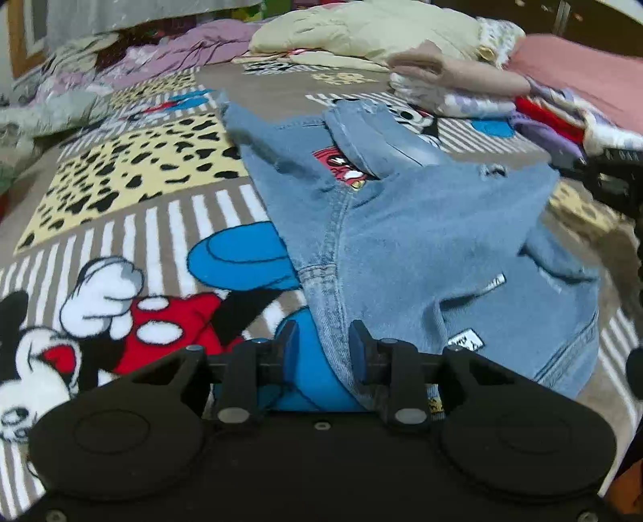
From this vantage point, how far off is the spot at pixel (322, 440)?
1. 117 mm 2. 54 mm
2.
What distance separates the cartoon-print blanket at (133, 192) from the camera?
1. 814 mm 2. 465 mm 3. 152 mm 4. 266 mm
4.
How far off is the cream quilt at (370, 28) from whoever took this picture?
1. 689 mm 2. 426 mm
1.
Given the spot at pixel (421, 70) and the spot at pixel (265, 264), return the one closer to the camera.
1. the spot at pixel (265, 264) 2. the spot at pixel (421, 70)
1.
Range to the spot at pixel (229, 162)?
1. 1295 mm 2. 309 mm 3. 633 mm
2.
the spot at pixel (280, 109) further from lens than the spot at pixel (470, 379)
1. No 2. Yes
2.
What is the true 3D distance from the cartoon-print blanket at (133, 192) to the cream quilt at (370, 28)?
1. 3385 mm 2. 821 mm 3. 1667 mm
2.
